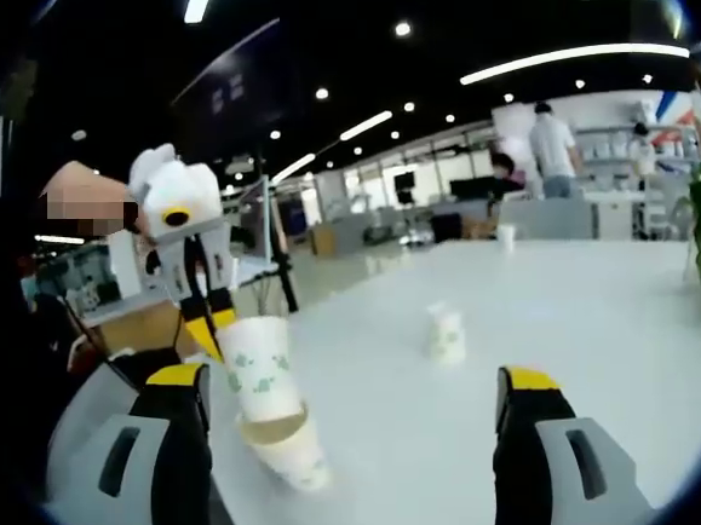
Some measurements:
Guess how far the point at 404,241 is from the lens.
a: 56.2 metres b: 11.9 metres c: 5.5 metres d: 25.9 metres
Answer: c: 5.5 metres
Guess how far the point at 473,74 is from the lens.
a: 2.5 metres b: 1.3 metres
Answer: a: 2.5 metres
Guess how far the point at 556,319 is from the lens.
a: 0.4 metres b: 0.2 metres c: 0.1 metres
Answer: a: 0.4 metres
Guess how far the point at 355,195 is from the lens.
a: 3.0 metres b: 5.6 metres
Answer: b: 5.6 metres
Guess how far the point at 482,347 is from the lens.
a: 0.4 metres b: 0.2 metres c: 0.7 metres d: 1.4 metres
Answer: a: 0.4 metres
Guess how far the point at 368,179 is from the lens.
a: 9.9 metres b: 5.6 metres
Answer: b: 5.6 metres
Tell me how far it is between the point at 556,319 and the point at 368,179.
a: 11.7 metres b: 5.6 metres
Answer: b: 5.6 metres
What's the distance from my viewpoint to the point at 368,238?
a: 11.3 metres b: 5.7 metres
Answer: b: 5.7 metres
